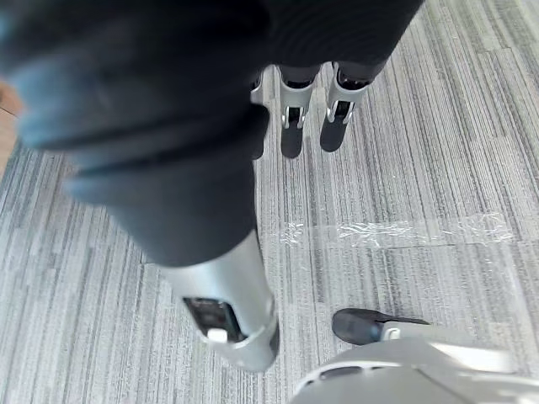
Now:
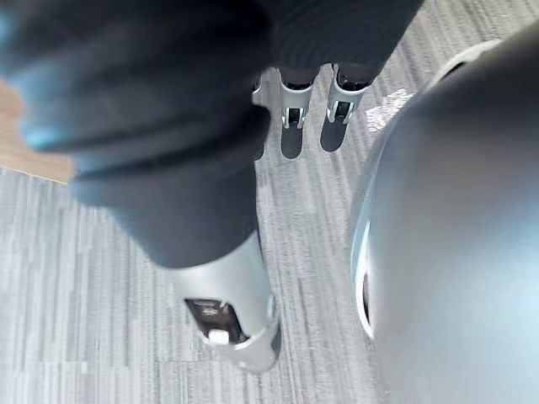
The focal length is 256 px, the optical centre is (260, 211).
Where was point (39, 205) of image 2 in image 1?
out of view
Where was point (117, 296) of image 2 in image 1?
[12, 363]
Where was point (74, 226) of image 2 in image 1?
out of view
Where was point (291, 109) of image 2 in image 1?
on the gripper
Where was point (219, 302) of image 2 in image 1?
on the gripper
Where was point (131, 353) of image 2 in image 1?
out of view
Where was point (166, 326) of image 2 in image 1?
out of view
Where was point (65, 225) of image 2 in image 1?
out of view
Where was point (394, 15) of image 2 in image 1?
on the gripper
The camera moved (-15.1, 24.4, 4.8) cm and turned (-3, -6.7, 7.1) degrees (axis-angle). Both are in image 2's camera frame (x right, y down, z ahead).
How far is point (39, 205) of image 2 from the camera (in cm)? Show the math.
Match in image 1: out of view, so can't triangulate
Depth ≈ 125.3 cm
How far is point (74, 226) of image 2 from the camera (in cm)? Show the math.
Match in image 1: out of view, so can't triangulate
Depth ≈ 107.0 cm
